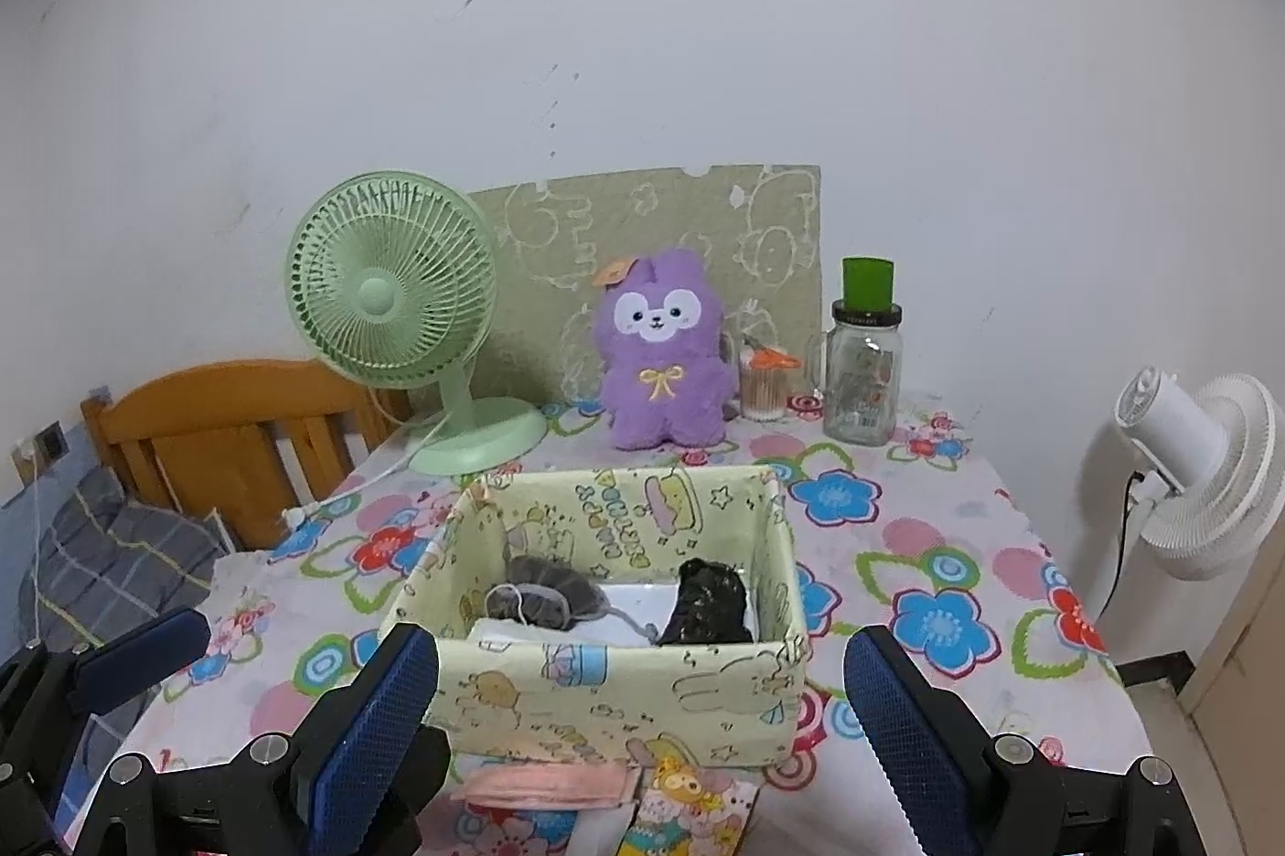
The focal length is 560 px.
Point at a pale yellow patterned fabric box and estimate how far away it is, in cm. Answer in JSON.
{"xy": [606, 707], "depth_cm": 23.4}
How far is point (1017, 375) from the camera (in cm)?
61.0
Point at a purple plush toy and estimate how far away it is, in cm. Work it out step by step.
Pixel: (663, 350)
Edges: (601, 356), (719, 344)
Size in the image = √((719 - 601)² + (356 - 344)²) = 119 px
True size ≈ 12.3 cm
Distance = focal length · true size / size in the image = 560 · 12.3 / 119 = 57.9 cm
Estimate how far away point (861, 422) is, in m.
0.529
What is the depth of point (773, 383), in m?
0.594
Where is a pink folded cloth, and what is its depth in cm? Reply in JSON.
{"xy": [544, 784], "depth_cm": 24.2}
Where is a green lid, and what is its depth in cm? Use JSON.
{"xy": [868, 285], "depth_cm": 47.8}
